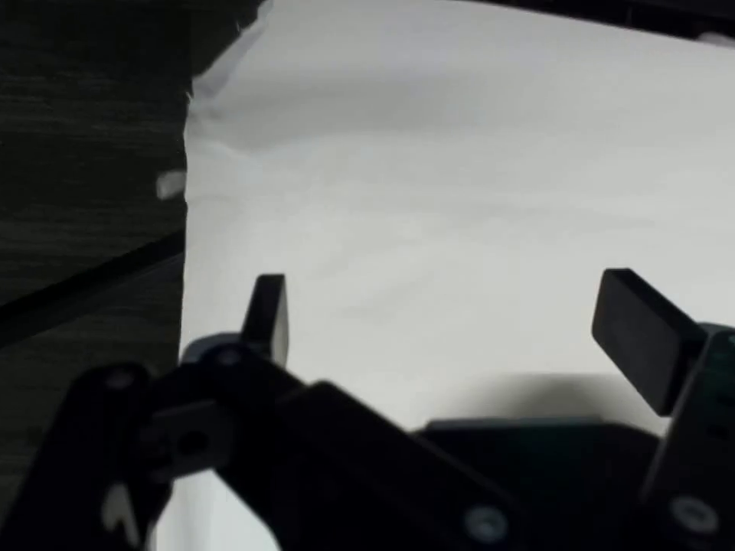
In this image, the depth of the surface at x=171, y=259 is roughly 46.0 in.
Of the surface at x=525, y=375 and the surface at x=186, y=66, the one nearer the lens is the surface at x=525, y=375.
The white sheet at x=421, y=191 has a depth from the camera of 12.6 in.
Between the surface at x=25, y=91 and the surface at x=550, y=88, the one closer to the camera is the surface at x=550, y=88.
The camera depth at the surface at x=291, y=226 is 12.3 in.
The camera sees the surface at x=322, y=295 at a depth of 13.0 in.
From the surface at x=291, y=226 to the white sheet at x=421, y=191 it is 3.0 in.
